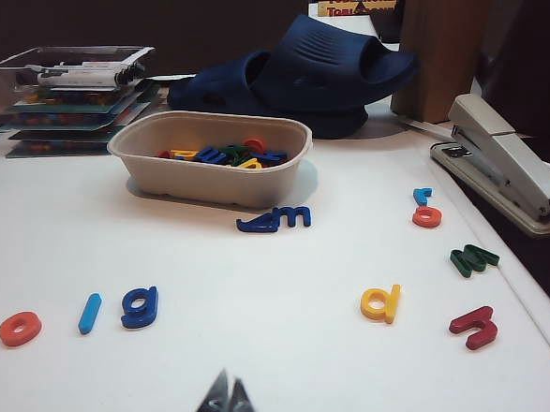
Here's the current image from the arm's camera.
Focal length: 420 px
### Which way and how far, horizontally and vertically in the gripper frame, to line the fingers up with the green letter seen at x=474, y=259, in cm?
15.5 cm right / 10.3 cm down

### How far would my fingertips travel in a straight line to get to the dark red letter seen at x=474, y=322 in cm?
21.8 cm

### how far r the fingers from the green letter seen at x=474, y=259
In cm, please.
26.8 cm

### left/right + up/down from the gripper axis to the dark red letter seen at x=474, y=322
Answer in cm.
13.3 cm right / 10.9 cm down

